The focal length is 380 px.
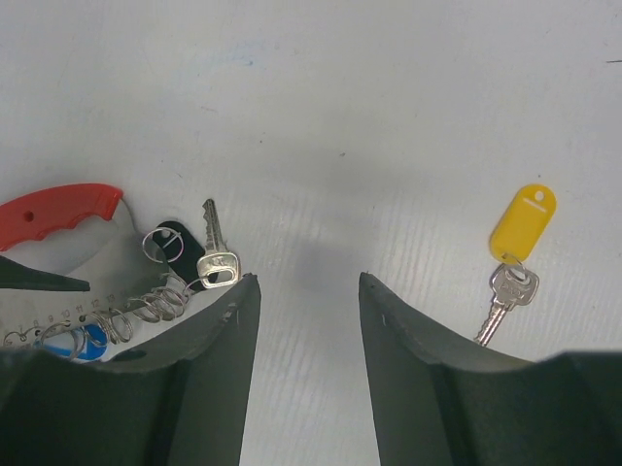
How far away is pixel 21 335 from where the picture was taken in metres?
0.24

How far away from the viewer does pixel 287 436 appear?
0.743 ft

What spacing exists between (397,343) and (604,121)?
0.21 m

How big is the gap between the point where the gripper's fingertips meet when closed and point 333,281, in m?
0.07

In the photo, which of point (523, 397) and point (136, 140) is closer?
point (523, 397)

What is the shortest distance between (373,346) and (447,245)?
11.8 cm

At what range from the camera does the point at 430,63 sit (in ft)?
0.71

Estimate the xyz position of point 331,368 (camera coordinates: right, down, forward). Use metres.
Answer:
(0.012, 0.077, 0.224)

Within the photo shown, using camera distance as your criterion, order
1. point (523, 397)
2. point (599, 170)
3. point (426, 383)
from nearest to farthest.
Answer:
point (523, 397)
point (426, 383)
point (599, 170)

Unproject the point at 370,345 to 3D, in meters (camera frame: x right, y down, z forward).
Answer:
(0.019, 0.035, 0.123)

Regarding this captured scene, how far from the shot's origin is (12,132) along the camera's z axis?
0.24 meters

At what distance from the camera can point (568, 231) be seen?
0.21 meters

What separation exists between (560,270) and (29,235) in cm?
31.5

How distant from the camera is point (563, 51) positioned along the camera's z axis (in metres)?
0.21

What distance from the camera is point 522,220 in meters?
0.21

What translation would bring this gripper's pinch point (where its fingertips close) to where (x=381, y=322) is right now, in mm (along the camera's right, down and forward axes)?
(20, 6, -45)

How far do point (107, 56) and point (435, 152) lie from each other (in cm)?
20.6

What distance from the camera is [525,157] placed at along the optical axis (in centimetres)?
21.3

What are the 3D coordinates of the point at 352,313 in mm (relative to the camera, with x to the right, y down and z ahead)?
(23, 44, 222)

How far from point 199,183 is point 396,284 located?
131mm

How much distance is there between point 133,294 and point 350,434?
0.15m

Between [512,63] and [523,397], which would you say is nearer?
[523,397]

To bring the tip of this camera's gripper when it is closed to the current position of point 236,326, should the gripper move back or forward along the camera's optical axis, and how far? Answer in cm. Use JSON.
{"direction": "back", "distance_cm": 4.8}

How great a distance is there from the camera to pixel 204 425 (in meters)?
0.07

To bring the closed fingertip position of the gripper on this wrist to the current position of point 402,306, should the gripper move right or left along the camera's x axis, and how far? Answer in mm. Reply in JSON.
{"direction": "right", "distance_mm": 27}

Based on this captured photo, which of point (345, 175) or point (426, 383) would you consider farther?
point (345, 175)

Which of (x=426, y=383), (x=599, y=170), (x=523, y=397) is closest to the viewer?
(x=523, y=397)
